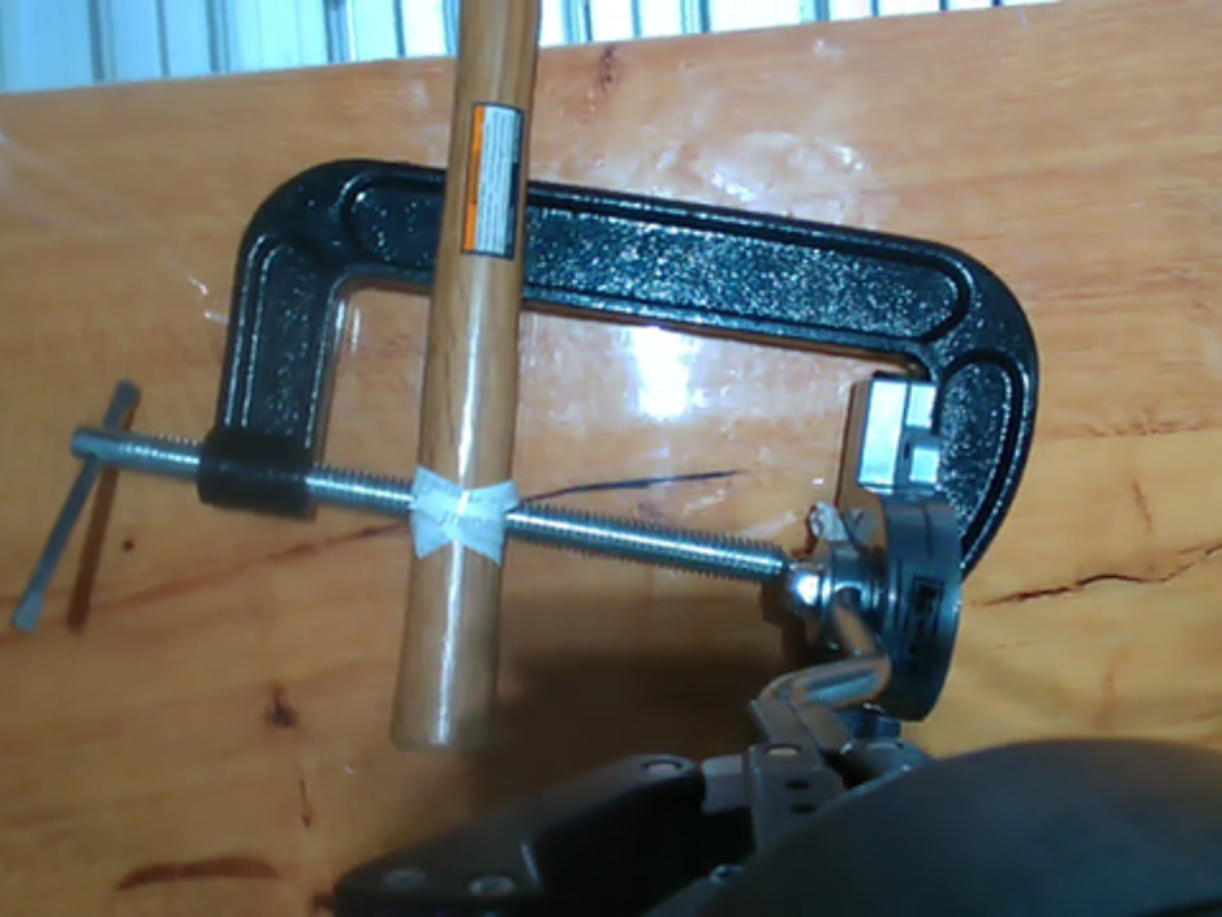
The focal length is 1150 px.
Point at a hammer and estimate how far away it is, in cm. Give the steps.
Location: (472, 360)
Edge pixels: (426, 371), (515, 379)
Size in pixels = sqrt((515 - 426)^2 + (379 - 371)^2) = 89 px
Actual size: about 3.1 cm
Depth = focal length * actual size / size in pixels = 1150 * 3.1 / 89 = 40.1 cm
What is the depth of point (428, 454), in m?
0.39
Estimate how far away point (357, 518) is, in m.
0.44
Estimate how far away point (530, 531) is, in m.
0.42
